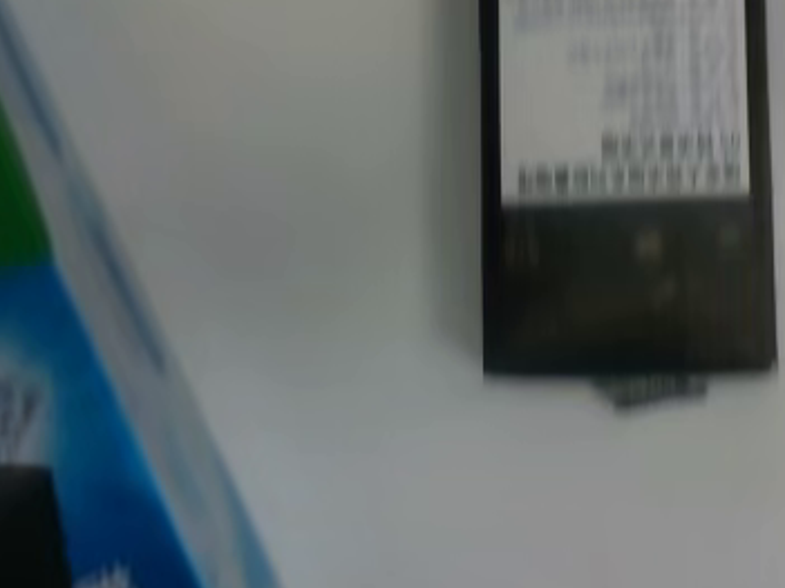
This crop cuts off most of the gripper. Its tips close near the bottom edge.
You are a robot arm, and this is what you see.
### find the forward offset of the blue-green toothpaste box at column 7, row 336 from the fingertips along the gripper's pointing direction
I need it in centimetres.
around 17.6 centimetres

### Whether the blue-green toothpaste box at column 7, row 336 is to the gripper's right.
no

